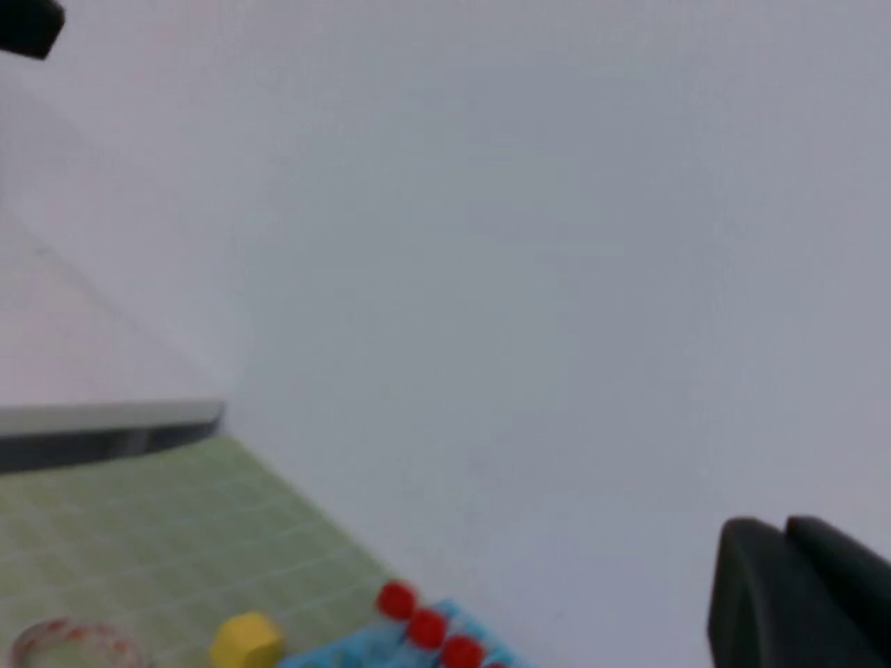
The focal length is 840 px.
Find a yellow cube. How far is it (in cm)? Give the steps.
Pixel: (248, 640)
Edge pixels: (215, 640), (283, 640)
Size in pixels = 283 − 215 = 68 px
Physical size ≈ 5.2 cm
Depth = focal length × physical size / size in pixels = 840 × 5.2 / 68 = 64.2 cm
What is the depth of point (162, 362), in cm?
101.9
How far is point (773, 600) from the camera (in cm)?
8.9
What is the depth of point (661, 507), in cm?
64.6
